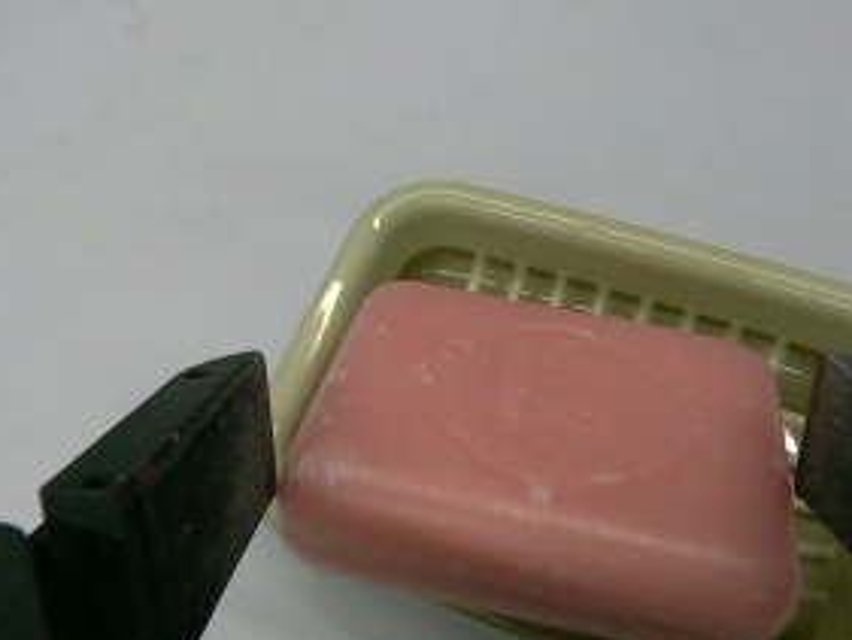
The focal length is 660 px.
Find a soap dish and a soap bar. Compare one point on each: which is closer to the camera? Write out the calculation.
Soap dish: pixel (480, 241), depth ~ 15.1 cm
Soap bar: pixel (538, 477), depth ~ 10.6 cm
Compare the depths: 10.6 < 15.1
Closer to the camera: soap bar
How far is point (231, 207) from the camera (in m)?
0.192
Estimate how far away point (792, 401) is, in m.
0.144
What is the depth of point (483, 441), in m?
0.110
